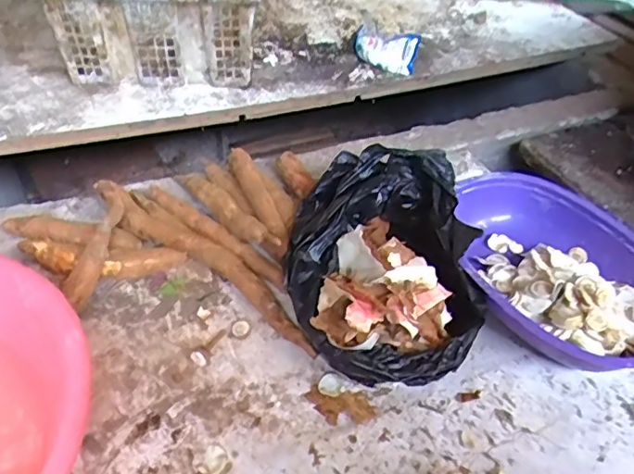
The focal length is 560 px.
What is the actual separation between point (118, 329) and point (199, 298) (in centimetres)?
9.8

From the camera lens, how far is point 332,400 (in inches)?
22.40

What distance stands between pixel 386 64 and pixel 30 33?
67.6 centimetres

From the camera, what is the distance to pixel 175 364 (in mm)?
604

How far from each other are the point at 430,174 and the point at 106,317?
1.387ft

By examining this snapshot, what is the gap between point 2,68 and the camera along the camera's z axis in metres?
0.968

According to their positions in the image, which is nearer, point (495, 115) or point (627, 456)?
point (627, 456)

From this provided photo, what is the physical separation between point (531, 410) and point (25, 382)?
0.507m

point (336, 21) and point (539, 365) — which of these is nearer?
point (539, 365)

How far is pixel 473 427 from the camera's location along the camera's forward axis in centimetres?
55.0

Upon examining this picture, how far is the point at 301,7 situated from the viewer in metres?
1.231

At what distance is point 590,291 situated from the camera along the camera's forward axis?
59.6cm

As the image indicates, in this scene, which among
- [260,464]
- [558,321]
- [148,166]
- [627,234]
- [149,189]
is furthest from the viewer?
[148,166]

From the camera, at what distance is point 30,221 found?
0.709 m

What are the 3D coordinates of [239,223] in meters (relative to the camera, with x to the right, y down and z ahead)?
(-0.096, -0.017, 0.696)

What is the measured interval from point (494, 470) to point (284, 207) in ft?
1.274

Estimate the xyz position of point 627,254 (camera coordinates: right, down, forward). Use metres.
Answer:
(0.365, 0.020, 0.657)

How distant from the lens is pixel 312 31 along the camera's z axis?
1135 mm

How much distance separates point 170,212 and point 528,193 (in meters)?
0.470

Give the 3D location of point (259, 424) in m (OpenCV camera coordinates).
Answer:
(-0.057, 0.186, 0.553)

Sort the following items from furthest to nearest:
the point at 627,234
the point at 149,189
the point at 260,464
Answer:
the point at 149,189 > the point at 627,234 > the point at 260,464

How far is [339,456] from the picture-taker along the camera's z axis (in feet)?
1.729
